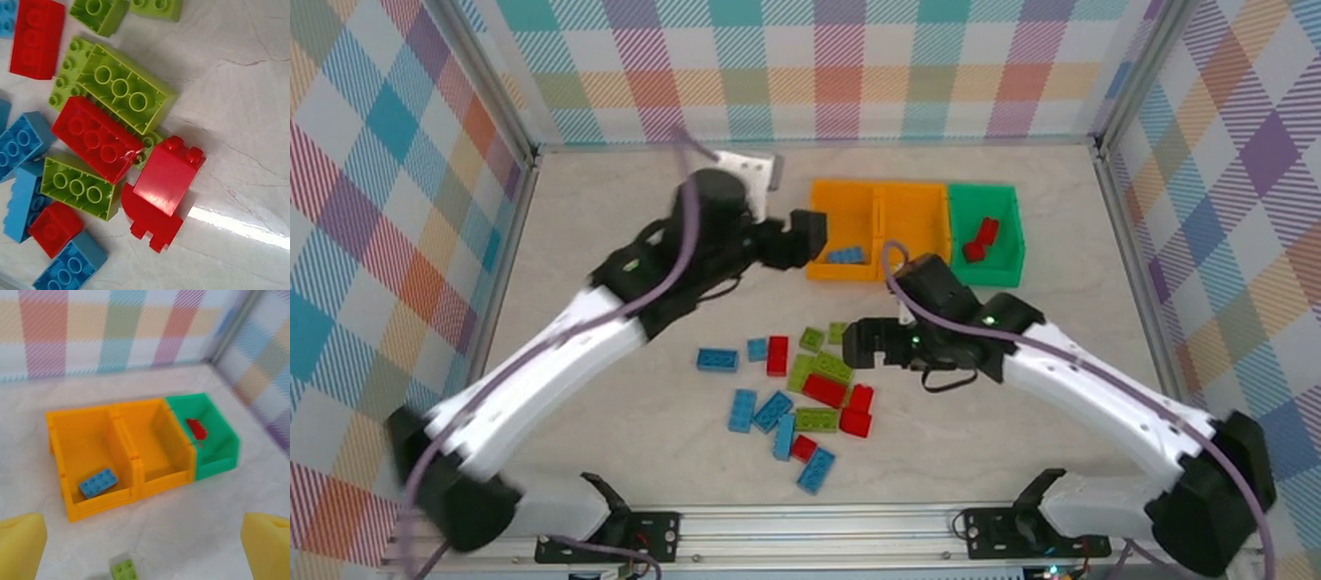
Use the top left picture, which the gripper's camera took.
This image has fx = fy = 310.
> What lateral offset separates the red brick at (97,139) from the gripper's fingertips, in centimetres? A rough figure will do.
3 cm left
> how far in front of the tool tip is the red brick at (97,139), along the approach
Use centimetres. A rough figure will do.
~12 cm
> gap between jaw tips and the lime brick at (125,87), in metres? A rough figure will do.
~0.13 m
